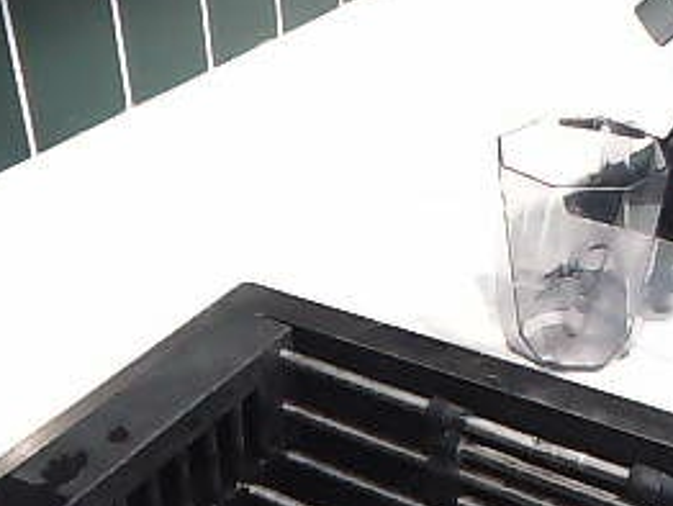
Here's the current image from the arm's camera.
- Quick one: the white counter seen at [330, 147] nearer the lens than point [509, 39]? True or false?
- True.
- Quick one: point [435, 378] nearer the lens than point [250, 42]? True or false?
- True.
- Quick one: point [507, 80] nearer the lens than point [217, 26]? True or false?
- False.
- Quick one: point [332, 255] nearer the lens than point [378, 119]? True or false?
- True.
